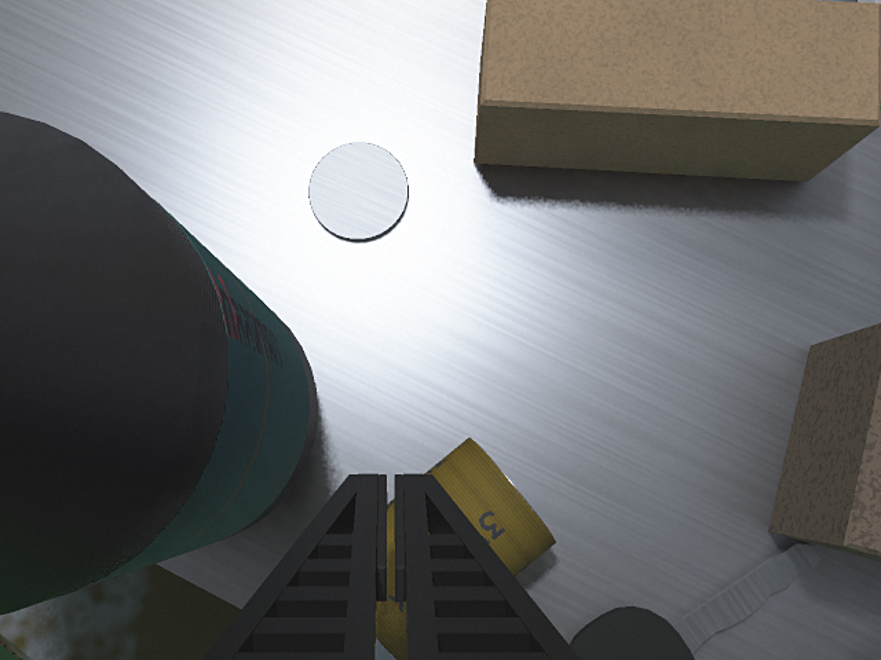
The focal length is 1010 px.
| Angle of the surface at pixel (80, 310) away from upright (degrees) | 26 |
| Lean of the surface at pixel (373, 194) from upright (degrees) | 90 |
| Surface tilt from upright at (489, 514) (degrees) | 89 |
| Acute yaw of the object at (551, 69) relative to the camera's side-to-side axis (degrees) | 4 |
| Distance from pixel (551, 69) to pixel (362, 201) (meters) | 0.05 |
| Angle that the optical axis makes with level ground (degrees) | 82 |
